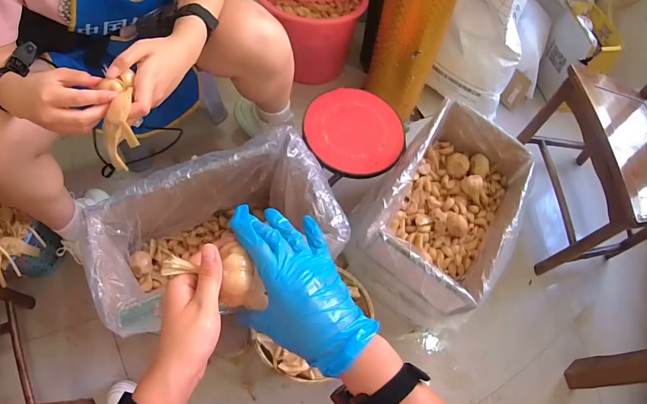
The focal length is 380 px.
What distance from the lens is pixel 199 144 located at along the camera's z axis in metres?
1.048

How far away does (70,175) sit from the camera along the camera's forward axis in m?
0.888

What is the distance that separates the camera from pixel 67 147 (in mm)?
866

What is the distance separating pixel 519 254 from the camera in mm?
957

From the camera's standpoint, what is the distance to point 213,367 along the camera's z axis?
0.767m

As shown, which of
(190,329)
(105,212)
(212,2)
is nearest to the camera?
(190,329)

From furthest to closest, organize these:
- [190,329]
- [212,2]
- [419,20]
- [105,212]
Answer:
[419,20] > [105,212] > [212,2] > [190,329]

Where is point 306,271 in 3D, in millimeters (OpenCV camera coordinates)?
(-14, 63, 336)

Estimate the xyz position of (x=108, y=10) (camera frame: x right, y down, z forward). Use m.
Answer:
(-0.344, -0.337, 0.502)

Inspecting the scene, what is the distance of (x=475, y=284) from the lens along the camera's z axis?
639 millimetres

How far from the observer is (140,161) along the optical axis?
37.92 inches

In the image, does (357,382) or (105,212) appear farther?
(105,212)

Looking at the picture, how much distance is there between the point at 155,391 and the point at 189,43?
0.393m

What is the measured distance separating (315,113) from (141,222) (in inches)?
17.17

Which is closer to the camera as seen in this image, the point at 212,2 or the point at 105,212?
the point at 212,2

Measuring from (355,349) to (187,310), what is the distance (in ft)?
0.481

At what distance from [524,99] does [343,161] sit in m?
0.803

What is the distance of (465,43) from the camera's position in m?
0.920

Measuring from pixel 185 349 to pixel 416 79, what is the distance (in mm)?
847

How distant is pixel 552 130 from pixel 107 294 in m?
1.131

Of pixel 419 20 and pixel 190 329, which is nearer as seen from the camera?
pixel 190 329

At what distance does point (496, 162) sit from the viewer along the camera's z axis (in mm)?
819

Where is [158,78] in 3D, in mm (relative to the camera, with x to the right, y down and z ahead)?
(-174, -138, 367)
